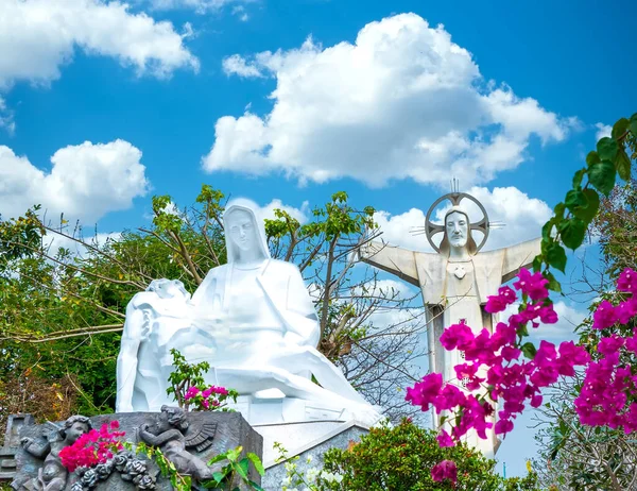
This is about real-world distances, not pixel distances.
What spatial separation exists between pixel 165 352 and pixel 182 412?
10.0ft

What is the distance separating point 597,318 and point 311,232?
26.1 ft

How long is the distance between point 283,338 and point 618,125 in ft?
18.7

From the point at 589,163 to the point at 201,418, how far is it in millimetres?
3113

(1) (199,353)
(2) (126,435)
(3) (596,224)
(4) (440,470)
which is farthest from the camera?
(3) (596,224)

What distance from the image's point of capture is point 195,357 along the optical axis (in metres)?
7.91

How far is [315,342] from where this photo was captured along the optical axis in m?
8.03

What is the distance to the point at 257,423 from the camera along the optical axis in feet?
23.8

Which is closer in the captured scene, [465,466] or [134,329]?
[465,466]

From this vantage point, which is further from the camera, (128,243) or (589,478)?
(128,243)

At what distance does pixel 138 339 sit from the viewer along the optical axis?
780 centimetres

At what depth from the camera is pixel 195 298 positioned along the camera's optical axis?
8.51 m

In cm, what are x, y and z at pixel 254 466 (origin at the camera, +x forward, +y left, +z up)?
(471, 36, -124)

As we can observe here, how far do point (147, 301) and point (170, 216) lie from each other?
2.33 m

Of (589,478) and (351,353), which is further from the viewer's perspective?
(351,353)

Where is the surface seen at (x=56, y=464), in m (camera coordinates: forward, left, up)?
(4.74, 1.48, -1.24)

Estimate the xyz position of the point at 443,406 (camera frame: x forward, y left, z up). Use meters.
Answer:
(2.52, -0.37, -0.48)

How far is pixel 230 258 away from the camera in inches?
341

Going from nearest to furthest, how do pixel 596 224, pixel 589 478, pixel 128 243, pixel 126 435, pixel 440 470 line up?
pixel 440 470 → pixel 126 435 → pixel 589 478 → pixel 596 224 → pixel 128 243

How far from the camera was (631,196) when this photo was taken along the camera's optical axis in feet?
32.6

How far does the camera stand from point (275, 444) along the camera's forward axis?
5.88 meters

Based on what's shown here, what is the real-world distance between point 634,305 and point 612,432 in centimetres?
418

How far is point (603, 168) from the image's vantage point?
2225 mm
